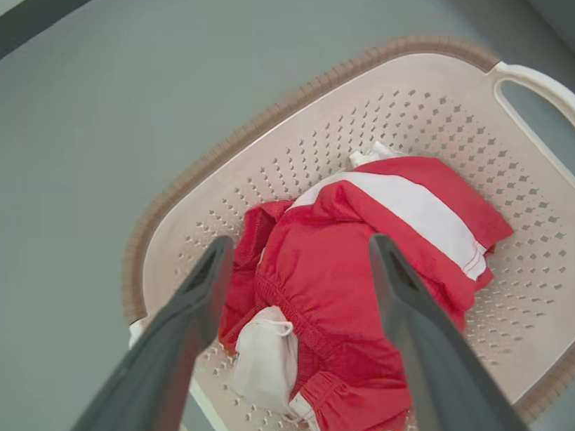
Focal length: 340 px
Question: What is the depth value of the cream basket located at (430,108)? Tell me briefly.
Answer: Approximately 0.264 metres.

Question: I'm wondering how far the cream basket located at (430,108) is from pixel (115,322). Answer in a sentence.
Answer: They're about 0.344 metres apart.

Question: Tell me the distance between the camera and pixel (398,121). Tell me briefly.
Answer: Approximately 0.282 metres.

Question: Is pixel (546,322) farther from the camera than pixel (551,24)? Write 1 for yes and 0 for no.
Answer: 0

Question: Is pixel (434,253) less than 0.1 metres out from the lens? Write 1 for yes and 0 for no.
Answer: 0

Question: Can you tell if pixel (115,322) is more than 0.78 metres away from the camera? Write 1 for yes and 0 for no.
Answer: 0

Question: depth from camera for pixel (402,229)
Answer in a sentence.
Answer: The depth is 0.268 metres.

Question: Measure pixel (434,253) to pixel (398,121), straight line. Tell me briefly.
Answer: Straight line: 0.112 metres.

